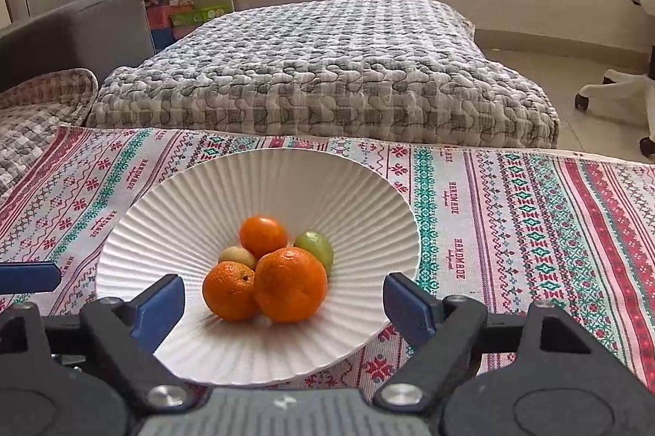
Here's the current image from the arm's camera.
The larger orange @ (291, 283) is approximately four centimetres in width.
Looking at the larger orange @ (291, 283) and the yellow-green fruit @ (240, 254), what sits nearer the lens is the larger orange.
Relative to the camera, the white ribbed bowl sits at a depth of twenty-nine centimetres.
